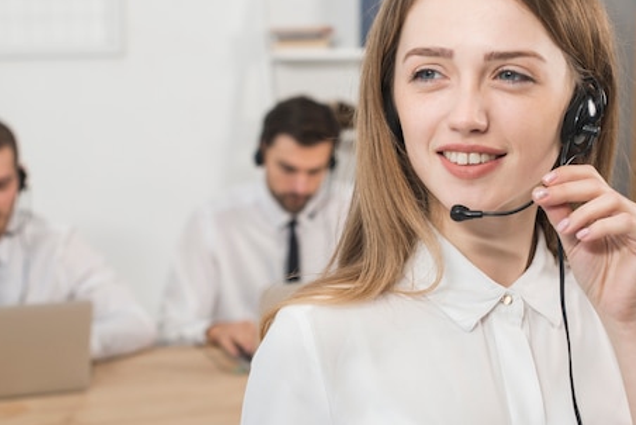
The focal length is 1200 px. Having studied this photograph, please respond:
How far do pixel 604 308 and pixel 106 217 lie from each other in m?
2.86

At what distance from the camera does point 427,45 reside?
4.09 ft

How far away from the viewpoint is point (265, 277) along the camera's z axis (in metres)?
3.50

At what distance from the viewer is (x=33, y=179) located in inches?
152

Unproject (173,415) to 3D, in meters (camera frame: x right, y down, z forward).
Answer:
(-0.29, 0.40, 2.37)

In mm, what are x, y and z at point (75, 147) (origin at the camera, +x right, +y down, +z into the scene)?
(-790, -213, 3893)

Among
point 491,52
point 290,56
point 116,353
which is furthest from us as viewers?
point 290,56

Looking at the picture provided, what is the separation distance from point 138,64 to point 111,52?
0.31ft

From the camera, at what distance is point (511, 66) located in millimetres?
1229

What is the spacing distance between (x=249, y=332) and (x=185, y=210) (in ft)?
4.27

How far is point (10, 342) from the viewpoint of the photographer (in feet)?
8.06

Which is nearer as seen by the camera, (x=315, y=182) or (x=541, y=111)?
(x=541, y=111)

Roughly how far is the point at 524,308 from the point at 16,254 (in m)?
2.14

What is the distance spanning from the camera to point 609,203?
120cm

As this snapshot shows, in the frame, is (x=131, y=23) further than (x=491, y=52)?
Yes

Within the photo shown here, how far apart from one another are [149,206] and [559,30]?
288 centimetres

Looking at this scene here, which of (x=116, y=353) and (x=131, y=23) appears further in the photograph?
(x=131, y=23)

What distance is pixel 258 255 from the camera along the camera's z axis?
11.5 feet

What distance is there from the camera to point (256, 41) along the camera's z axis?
4046mm

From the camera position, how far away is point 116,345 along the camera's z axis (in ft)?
9.23

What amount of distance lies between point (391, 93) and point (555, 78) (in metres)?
0.18

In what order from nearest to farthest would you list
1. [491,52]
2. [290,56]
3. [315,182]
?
[491,52], [315,182], [290,56]

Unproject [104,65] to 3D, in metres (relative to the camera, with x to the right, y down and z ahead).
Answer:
(-0.69, -0.48, 3.90)
